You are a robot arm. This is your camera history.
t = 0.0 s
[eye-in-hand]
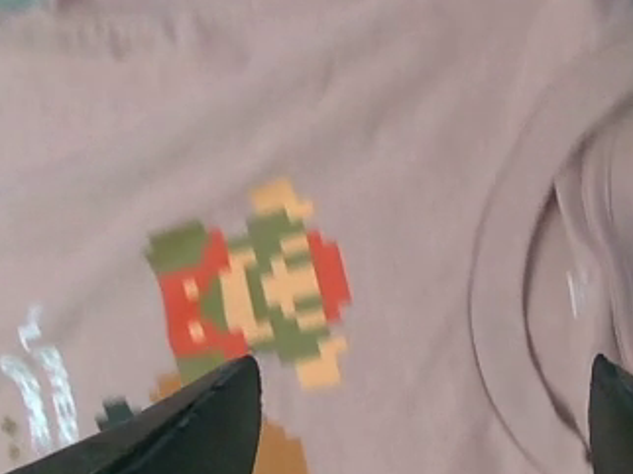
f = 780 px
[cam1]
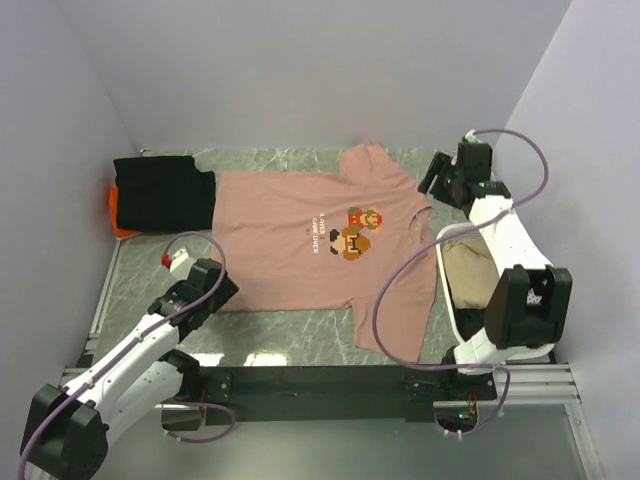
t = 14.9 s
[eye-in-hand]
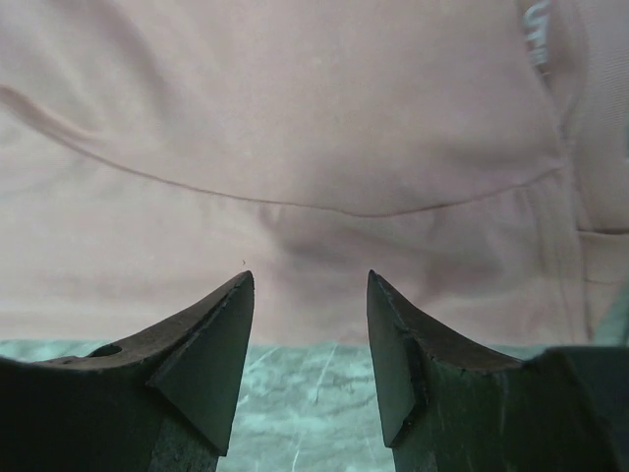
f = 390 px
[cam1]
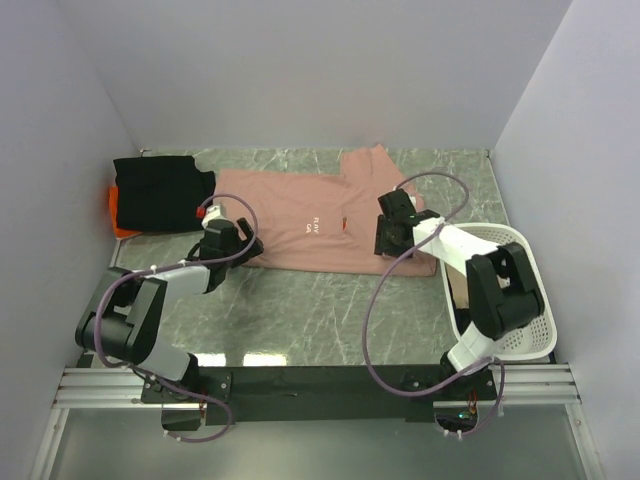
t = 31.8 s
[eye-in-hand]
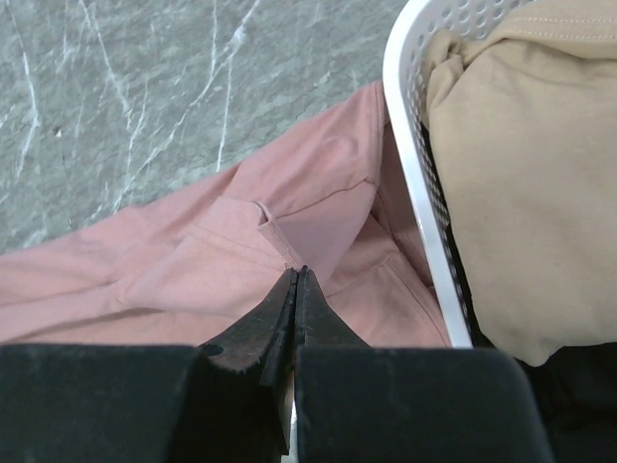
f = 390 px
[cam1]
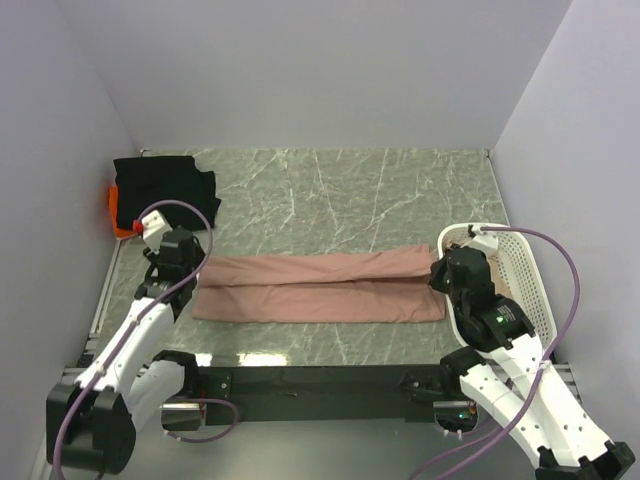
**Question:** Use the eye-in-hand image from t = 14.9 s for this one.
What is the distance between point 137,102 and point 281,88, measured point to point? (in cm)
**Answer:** about 5.9 cm

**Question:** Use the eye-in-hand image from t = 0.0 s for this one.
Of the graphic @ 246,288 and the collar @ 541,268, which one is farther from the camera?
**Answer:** the graphic

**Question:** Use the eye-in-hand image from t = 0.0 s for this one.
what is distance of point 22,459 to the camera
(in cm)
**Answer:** about 43.5 cm

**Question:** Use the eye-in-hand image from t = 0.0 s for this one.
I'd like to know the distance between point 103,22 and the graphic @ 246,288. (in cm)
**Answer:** about 15.0 cm

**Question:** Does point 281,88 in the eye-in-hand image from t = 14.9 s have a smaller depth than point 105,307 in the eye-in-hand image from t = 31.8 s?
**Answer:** yes

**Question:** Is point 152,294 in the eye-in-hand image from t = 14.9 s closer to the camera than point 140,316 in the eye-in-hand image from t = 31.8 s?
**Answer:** yes

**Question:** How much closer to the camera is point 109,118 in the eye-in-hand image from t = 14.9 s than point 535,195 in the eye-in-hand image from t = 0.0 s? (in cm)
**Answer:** 14.1 cm

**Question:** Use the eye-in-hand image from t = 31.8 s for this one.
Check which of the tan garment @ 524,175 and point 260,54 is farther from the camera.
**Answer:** point 260,54

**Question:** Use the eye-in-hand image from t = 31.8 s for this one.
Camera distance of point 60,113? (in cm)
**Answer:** about 43.7 cm

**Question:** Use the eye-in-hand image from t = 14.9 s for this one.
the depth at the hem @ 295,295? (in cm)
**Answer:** about 18.6 cm

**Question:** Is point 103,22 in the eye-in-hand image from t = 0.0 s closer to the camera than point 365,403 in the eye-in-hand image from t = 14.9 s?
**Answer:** no

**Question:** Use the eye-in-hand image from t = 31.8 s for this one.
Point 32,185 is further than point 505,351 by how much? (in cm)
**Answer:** about 23.4 cm

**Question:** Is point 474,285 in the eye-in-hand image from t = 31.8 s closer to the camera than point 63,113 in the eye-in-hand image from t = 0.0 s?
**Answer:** yes

